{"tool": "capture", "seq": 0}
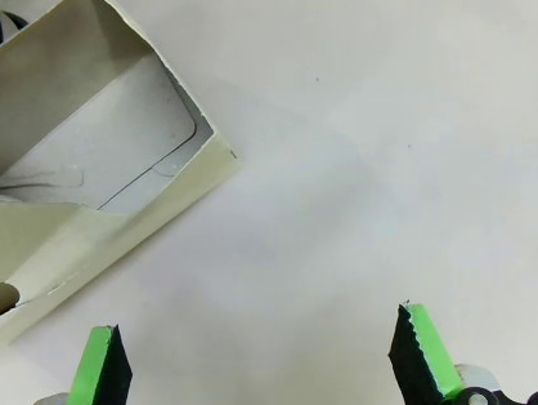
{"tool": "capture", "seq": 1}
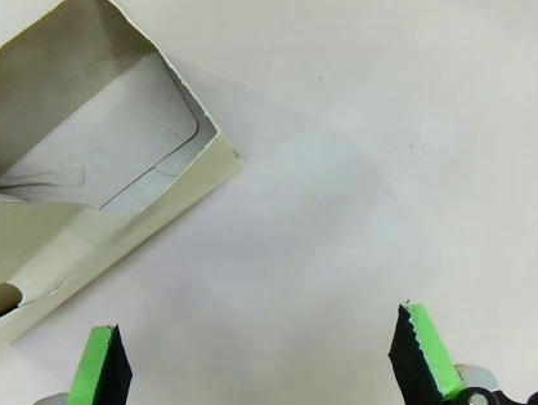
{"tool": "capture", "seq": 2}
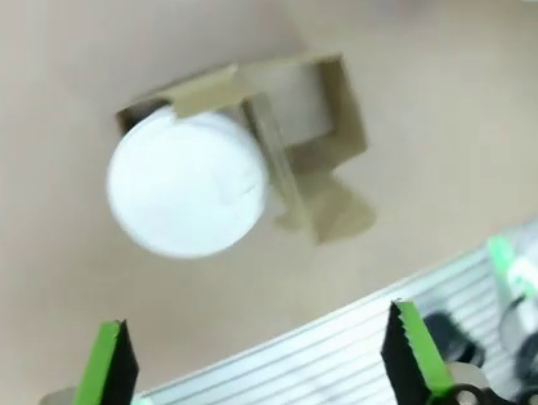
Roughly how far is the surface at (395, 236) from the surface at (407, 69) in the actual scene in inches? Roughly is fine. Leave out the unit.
7

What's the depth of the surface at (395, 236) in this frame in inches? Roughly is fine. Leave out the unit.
20

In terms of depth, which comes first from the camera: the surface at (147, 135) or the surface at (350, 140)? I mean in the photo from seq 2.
surface at (147, 135)

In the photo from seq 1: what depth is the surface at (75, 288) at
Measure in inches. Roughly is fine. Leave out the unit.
9

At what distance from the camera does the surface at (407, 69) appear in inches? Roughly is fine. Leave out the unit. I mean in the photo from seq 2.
18

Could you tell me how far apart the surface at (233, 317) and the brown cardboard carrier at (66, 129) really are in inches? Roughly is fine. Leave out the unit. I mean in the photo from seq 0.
6

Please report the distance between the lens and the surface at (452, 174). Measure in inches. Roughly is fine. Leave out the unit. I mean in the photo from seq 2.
19

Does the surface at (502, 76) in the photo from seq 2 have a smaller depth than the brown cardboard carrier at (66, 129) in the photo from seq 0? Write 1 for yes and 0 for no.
0

